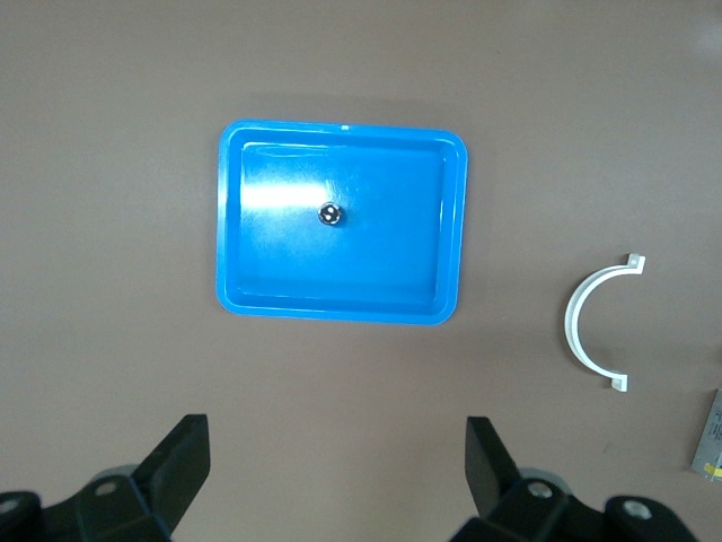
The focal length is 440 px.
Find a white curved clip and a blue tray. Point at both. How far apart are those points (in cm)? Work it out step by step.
White curved clip: at (635, 264), depth ≈ 61.0 cm
Blue tray: at (340, 215), depth ≈ 57.4 cm
Difference in the image plane ≈ 41.8 cm
Depth difference = 61.0 − 57.4 = 3.6 cm
Straight-line distance = √(difference in the image plane² + depth difference²) = √(41.8² + 3.6²) = 42.0 cm
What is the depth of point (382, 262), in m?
0.628
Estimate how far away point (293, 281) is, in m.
0.631
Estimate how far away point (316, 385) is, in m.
0.647
